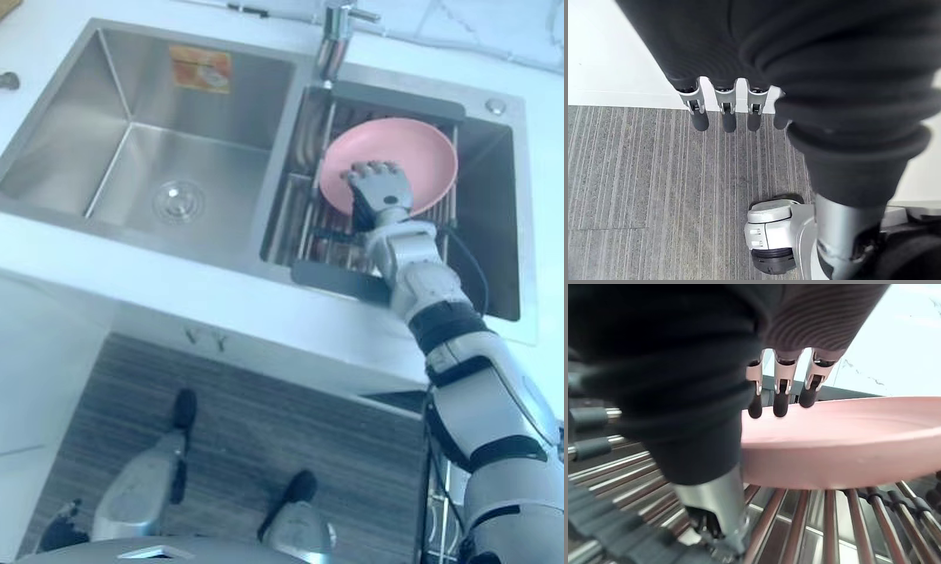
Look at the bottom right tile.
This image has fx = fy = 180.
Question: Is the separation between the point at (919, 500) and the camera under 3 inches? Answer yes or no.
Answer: No.

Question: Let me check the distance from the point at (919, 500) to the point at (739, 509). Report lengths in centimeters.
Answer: Roughly 12.6 centimeters.

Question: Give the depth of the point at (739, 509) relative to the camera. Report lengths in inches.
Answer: Roughly 2.8 inches.

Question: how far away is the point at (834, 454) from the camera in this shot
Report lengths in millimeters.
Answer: Roughly 71 millimeters.

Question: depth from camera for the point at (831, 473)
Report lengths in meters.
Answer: Roughly 0.073 meters.

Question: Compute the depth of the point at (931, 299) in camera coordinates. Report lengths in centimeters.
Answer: Roughly 32.3 centimeters.

